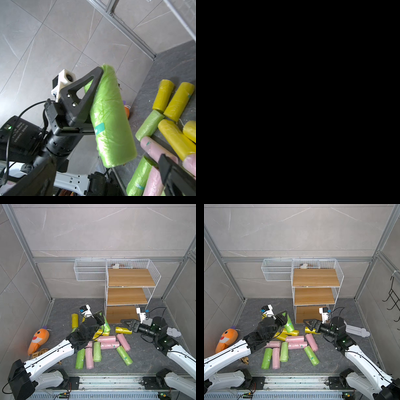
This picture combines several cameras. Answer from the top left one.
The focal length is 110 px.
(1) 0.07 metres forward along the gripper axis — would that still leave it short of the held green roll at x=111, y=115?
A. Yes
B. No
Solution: B
